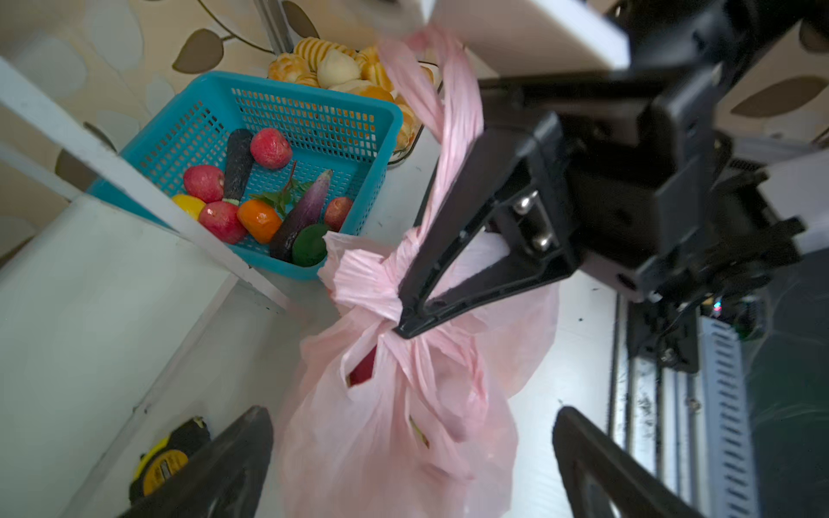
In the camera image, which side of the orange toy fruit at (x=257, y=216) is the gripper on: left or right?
right
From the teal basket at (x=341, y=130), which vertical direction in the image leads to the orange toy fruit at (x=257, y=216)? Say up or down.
down
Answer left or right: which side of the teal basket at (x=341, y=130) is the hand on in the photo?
right
